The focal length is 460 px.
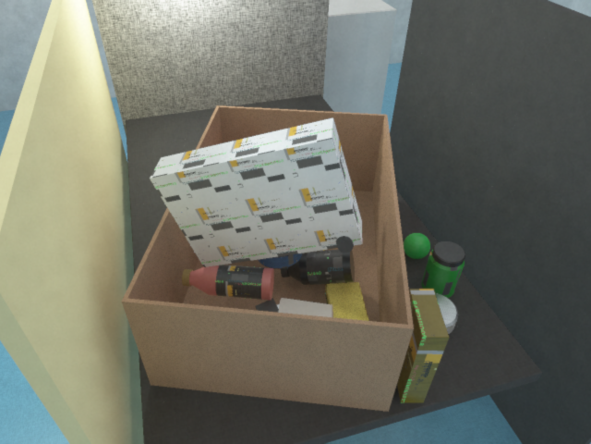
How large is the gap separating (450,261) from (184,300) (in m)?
0.52

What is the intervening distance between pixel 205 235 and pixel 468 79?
98.2 centimetres

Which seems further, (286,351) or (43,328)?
(286,351)

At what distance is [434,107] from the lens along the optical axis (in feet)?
5.05

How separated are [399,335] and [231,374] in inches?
10.97

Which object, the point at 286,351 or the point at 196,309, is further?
the point at 286,351

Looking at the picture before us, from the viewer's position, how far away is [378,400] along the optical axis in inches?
28.86

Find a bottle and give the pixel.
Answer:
(232, 281)

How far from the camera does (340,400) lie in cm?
74.7

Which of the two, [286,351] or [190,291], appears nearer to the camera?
[286,351]

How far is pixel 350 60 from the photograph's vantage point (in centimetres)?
192.5

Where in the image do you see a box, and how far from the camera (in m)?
(262, 195), 0.688 m

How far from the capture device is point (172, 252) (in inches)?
32.20

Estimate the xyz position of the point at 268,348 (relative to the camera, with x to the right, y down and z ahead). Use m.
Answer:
(-0.040, 0.185, 0.671)

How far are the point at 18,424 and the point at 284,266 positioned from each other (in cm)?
118.6

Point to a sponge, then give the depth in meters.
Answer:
(346,301), 0.888 meters

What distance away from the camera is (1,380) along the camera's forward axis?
152.9 centimetres

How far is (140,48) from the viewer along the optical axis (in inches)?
53.52

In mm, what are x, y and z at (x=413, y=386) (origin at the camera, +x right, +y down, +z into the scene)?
(185, 259, 731)

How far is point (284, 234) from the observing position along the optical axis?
2.418 ft
